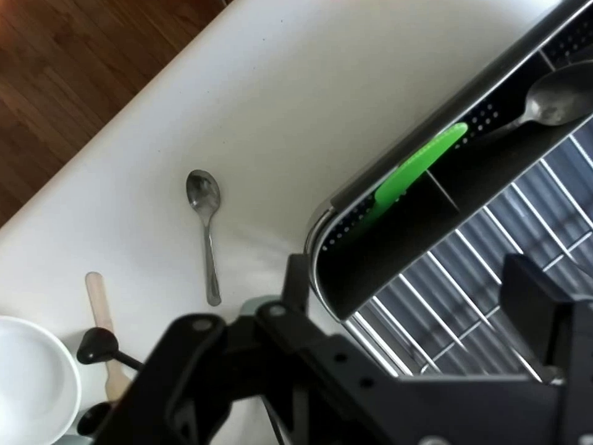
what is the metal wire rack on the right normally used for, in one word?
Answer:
drying
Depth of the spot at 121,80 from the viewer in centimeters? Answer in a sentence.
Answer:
The distance between the lens and the spot at 121,80 is 133.2 cm.
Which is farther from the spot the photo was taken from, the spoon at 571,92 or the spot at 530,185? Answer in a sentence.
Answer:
Of the spoon at 571,92 and the spot at 530,185, the one farther from the camera is the spot at 530,185.
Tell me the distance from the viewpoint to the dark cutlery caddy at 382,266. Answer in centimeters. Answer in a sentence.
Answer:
The dark cutlery caddy at 382,266 sits 29.9 cm from the camera.
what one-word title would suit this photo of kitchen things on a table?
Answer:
utensils
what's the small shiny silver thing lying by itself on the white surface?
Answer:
a metal spoon
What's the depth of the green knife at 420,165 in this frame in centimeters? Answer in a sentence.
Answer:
Measured from the camera, the green knife at 420,165 is 27.2 cm away.
